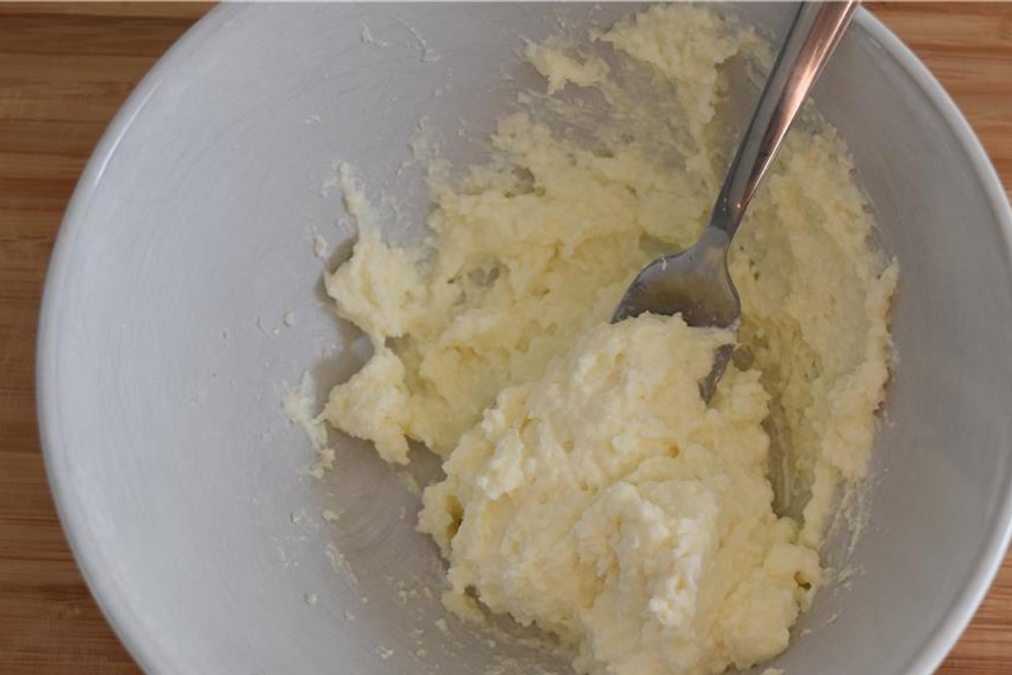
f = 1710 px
Across, is the lump of cheese at pixel (628, 515) bigger than 3 cm? Reply YES or NO. YES
Compute the depth of the lump of cheese at pixel (628, 515) in camera coordinates. Tell me briefly. Maybe 34.1 cm.
